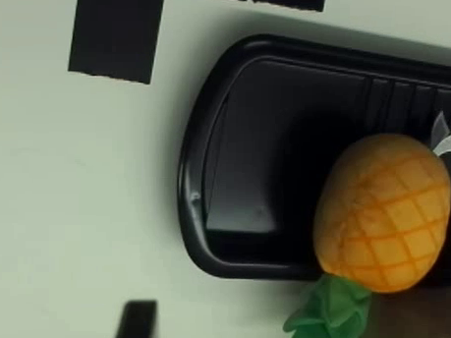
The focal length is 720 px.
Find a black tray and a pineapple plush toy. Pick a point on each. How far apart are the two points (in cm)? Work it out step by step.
Black tray: at (296, 96), depth ≈ 46.7 cm
Pineapple plush toy: at (383, 209), depth ≈ 42.8 cm
Difference in the image plane ≈ 8.8 cm
Depth difference = 46.7 - 42.8 = 3.9 cm
Straight-line distance = √(difference in the image plane² + depth difference²) = √(8.8² + 3.9²) = 9.6 cm
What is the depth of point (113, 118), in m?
0.44
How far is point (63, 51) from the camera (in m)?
0.42
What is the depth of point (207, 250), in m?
0.46
